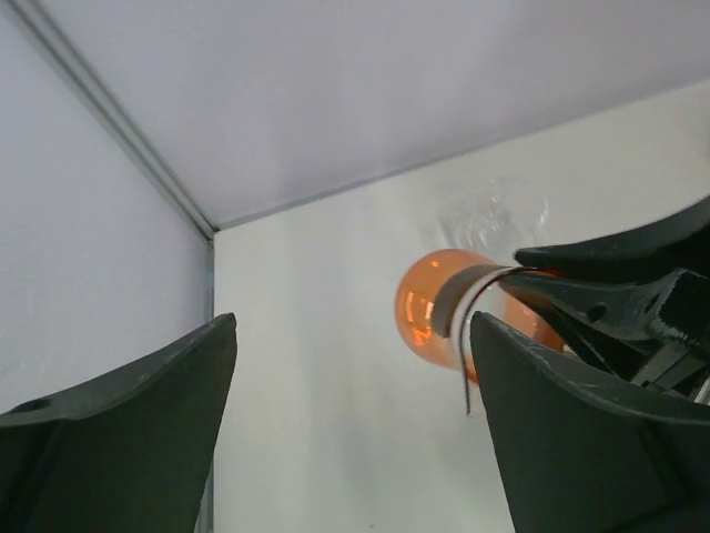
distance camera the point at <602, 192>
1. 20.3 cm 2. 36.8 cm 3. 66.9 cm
3.
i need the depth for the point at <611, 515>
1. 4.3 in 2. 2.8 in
2.
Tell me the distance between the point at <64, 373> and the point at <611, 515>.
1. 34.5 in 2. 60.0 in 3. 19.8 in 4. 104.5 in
3.
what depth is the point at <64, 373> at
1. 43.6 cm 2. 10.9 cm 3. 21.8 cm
1.
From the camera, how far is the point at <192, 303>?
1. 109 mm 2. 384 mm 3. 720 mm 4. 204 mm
3.
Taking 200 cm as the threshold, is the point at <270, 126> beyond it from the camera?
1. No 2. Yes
1.
